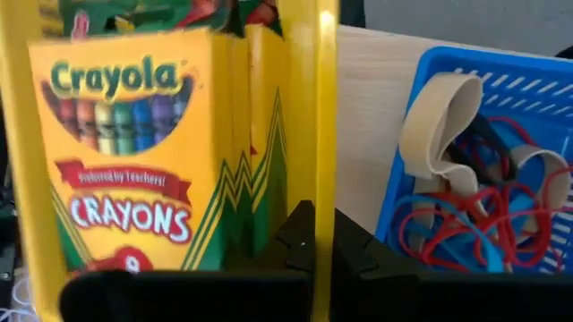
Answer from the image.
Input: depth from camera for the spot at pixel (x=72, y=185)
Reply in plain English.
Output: It's 11.0 cm away.
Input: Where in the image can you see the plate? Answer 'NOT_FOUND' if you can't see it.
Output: NOT_FOUND
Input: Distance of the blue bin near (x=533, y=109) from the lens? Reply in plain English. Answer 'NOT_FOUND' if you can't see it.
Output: It's 16.7 cm away.
